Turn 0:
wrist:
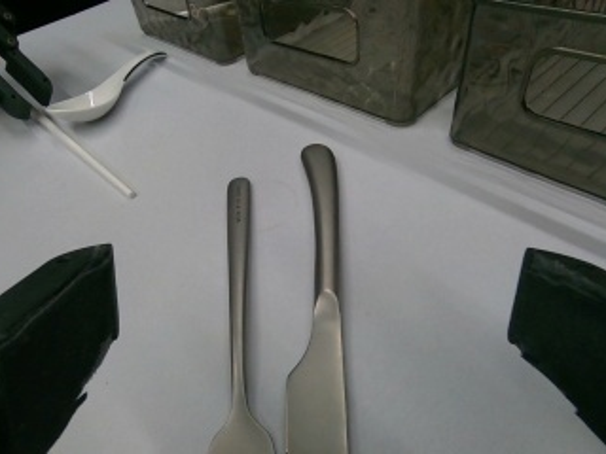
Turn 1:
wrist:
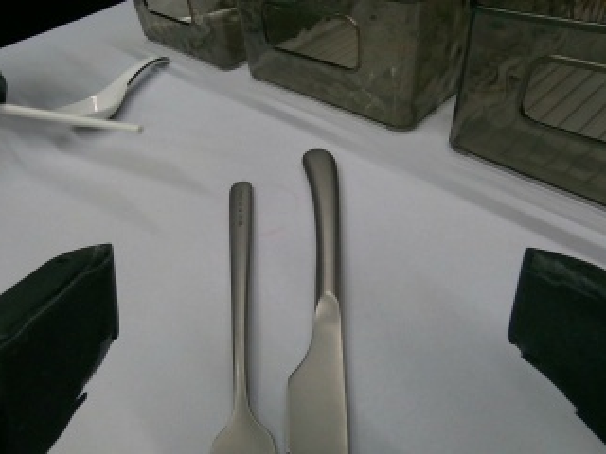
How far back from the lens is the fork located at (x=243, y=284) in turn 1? About 18.8 centimeters from the camera.
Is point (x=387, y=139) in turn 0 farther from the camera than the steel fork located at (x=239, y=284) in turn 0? yes
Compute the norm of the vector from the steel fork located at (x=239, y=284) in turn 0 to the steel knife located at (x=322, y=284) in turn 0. roughly 3.7 centimeters
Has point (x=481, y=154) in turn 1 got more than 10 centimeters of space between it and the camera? yes
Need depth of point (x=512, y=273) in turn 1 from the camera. I'd estimate 18.0 centimeters.
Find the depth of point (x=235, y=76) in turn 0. Looks like 32.3 centimeters.
